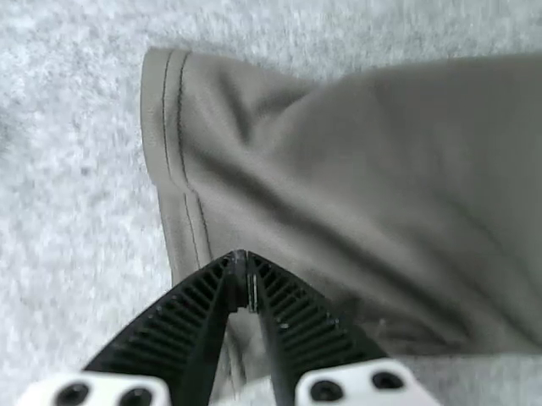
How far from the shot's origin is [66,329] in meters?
0.212

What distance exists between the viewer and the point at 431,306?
0.195 meters

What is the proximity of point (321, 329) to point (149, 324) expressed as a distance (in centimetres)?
4.1

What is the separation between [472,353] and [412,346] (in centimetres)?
3.7

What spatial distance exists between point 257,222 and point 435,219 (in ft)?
0.279

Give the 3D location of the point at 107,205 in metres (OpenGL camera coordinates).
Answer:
(-0.077, -0.003, -0.193)

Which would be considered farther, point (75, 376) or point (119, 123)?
point (119, 123)

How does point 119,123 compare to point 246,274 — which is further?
point 119,123

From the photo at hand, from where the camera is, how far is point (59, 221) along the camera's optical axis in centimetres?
19.5

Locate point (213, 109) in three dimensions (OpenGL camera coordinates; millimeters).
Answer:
(-22, 41, -178)

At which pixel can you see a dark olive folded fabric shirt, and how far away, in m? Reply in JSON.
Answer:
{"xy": [365, 195], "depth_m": 0.182}

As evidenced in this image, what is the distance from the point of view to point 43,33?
0.173 meters

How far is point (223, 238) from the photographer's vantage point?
0.195m

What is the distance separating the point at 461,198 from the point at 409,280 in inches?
1.84

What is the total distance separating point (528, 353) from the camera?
20.8 centimetres

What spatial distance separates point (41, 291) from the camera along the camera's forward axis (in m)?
0.206

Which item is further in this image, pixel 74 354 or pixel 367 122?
pixel 74 354

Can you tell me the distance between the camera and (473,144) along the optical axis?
184 millimetres
